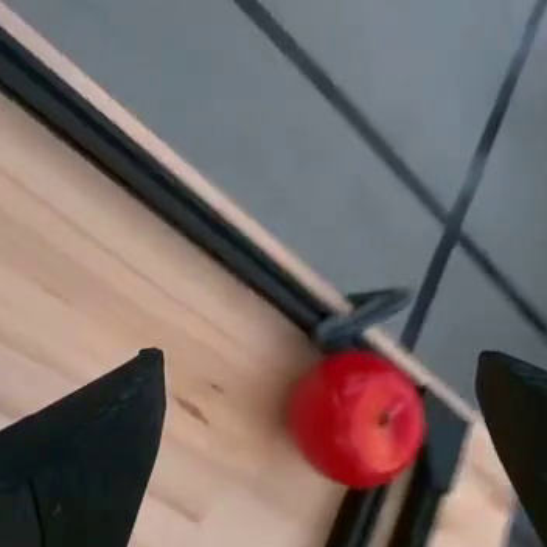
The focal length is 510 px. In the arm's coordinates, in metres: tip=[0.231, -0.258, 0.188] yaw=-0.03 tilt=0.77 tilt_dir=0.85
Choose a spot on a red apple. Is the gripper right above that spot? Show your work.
Red apple: at (356, 418)
Where the gripper would land: (111, 378)
Offset right in the image ≈ 0.126 m
Offset up in the image ≈ -0.022 m
Image right, in the arm's axes = (cos(yaw), sin(yaw)) = (cos(-0.03), sin(-0.03)) = (1.000, -0.030)
Image up, in the arm's axes = (-sin(yaw), cos(yaw)) = (0.030, 1.000)
Move = offset right · image right + offset up · image up = 0.126 · (1.000, -0.030) + (-0.022) · (0.030, 1.000) = (0.125, -0.026) m
Target = tip + move = (0.231, -0.258) + (0.125, -0.026) = (0.356, -0.284) m
Distance to move = √(0.125² + (-0.026)²) = 0.128 m
Lined up (within 0.02 m)? 0.128 ≥ 0.02, so no
